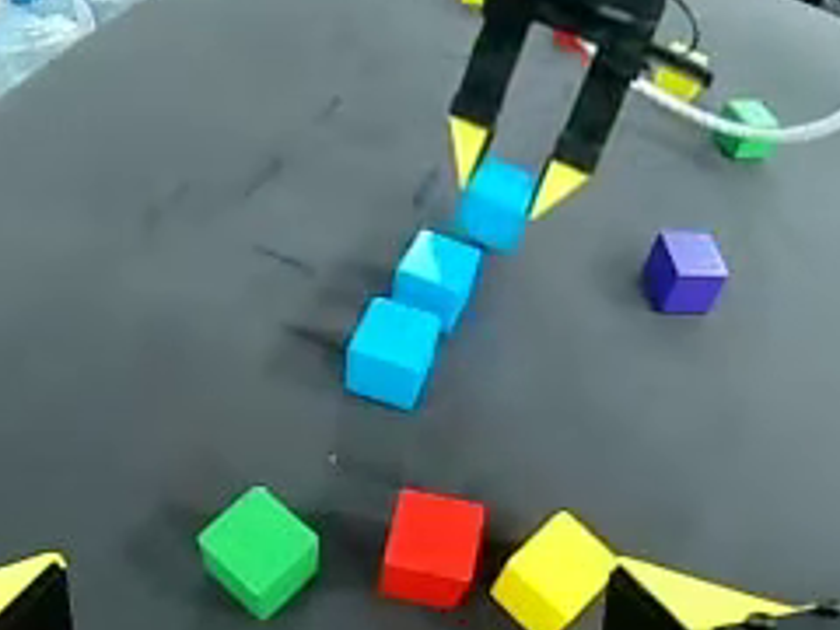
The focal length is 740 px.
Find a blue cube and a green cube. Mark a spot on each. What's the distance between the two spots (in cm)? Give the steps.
Blue cube: at (390, 351), depth ≈ 29.0 cm
Green cube: at (257, 547), depth ≈ 23.3 cm
Offset across the image ≈ 7.8 cm
Depth offset = 29.0 - 23.3 = 5.7 cm
Straight-line distance = √(offset across the image² + depth offset²) = √(7.8² + 5.7²) = 9.7 cm
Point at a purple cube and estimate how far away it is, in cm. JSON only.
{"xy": [687, 267], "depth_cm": 32.6}
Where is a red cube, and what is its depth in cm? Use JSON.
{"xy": [435, 530], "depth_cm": 23.9}
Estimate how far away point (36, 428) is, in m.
0.29
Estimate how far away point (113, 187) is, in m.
0.40
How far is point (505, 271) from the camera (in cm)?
36.3
